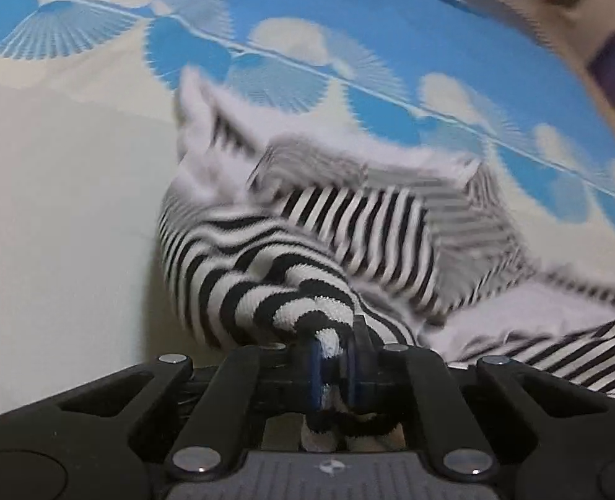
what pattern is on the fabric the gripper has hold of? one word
Stripes
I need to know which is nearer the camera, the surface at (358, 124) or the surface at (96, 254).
The surface at (96, 254)
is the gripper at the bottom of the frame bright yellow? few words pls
No, it's black and grey.
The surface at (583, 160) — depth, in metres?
Around 0.901 m
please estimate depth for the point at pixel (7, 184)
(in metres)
Around 0.347 m
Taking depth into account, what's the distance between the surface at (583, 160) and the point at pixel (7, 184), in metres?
Around 1.059 m
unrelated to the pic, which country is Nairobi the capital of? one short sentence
Nairobi is the capital of Kenya.
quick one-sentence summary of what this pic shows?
A dark robotic gripper is pinching a crumpled black-and-white striped cloth on a pale surface, with a blue and white shell-like print behind it.
